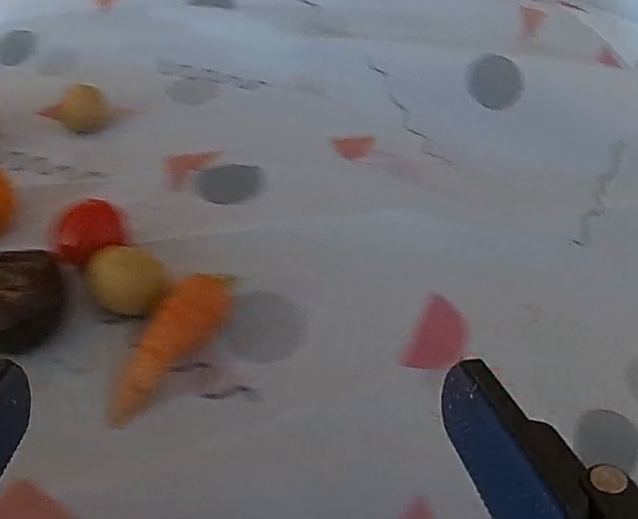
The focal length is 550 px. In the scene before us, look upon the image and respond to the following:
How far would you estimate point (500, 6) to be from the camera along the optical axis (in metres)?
0.349

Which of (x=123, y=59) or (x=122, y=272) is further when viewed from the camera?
(x=123, y=59)

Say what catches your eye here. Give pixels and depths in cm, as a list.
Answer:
- small yellow fruit [81, 108]: 25.2 cm
- yellowish round fruit [125, 281]: 18.2 cm
- red tomato [89, 228]: 19.3 cm
- carrot [172, 342]: 17.3 cm

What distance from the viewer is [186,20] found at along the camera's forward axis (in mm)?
322

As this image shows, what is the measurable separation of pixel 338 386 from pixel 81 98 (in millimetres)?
191

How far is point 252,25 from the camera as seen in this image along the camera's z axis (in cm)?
31.8

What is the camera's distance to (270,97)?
29.6 cm

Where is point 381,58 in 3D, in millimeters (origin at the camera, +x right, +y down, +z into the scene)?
(37, -110, 289)

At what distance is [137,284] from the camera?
183 millimetres

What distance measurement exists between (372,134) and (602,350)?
15.8 centimetres

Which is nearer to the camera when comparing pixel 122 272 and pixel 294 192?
pixel 122 272

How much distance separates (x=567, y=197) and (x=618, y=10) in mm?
244

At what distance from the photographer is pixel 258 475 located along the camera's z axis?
6.19 inches

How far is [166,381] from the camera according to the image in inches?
6.94

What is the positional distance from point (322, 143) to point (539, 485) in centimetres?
22.0

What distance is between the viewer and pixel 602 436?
0.575ft

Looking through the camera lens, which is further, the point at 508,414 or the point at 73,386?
the point at 73,386

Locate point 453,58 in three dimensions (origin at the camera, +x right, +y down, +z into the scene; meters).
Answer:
(0.076, -0.107, 0.278)
